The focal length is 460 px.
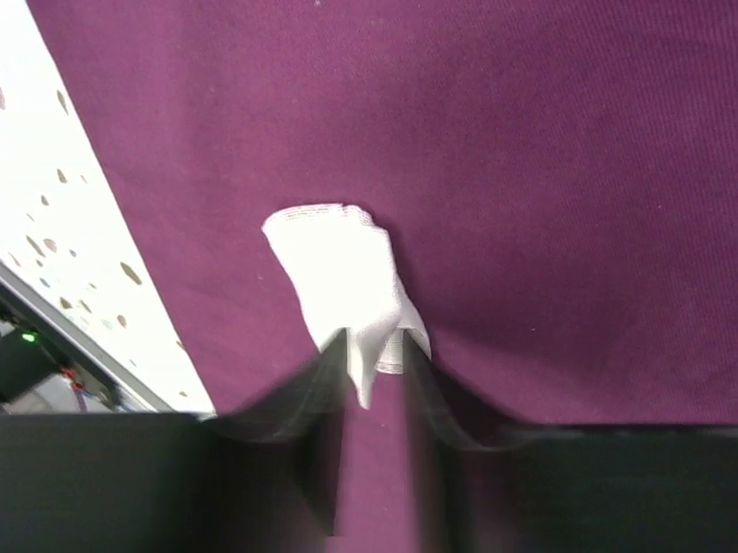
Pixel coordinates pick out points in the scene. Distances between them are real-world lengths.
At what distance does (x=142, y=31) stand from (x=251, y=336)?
0.14m

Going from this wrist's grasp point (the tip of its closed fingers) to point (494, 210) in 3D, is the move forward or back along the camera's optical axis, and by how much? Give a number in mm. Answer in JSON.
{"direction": "back", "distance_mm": 32}

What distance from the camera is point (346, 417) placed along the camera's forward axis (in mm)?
225

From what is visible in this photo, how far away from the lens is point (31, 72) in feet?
0.68

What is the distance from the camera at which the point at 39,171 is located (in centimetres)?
26.5

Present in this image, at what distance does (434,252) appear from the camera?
0.14 meters

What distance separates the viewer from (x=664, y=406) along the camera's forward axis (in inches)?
4.85

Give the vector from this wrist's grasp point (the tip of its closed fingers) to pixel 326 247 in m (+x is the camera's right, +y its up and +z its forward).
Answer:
(-0.016, 0.030, 0.003)

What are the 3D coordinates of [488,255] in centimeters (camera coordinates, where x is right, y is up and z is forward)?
(3.0, 0.8, 12.6)

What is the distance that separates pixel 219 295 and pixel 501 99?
167 millimetres

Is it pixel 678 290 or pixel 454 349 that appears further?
pixel 454 349

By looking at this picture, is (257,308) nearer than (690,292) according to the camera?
No

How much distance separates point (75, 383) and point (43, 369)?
5.2 centimetres

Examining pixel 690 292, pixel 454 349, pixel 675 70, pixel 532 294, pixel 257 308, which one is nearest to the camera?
pixel 675 70

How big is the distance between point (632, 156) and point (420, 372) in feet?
0.21

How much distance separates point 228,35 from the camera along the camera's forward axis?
129mm

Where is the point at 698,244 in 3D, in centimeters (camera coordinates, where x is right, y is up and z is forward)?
(6.8, 0.8, 9.5)

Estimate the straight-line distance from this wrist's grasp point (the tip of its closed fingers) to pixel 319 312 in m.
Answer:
0.03

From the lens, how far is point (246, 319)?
0.22 meters

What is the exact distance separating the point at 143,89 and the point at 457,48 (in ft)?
0.40

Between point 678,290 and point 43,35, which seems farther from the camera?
point 43,35

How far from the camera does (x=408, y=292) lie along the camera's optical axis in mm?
151

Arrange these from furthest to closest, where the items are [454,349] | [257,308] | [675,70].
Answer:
[257,308] → [454,349] → [675,70]

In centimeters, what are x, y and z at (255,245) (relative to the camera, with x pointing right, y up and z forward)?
(-5.0, 1.5, 18.3)

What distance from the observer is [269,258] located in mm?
183

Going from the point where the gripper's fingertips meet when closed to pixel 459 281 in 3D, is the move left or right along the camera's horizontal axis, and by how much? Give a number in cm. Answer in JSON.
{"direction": "right", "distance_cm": 2.6}

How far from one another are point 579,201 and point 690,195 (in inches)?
0.84
